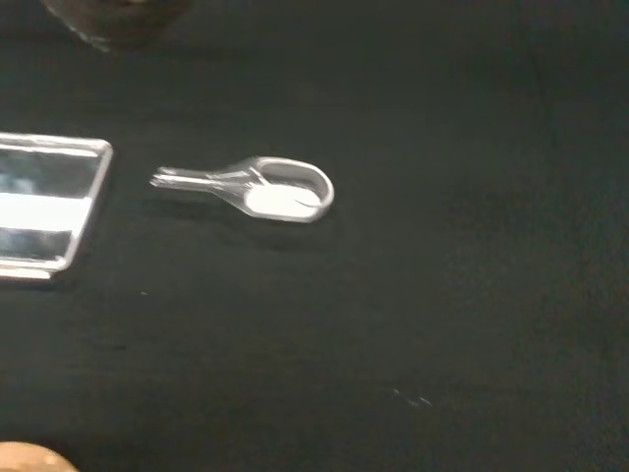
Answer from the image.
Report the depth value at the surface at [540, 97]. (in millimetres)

432

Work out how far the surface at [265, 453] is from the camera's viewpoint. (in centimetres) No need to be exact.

28

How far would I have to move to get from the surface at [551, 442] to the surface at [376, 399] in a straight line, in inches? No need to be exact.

3

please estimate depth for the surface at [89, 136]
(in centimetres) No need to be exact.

39

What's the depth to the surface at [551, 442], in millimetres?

285

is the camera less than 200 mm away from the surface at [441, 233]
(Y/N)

N

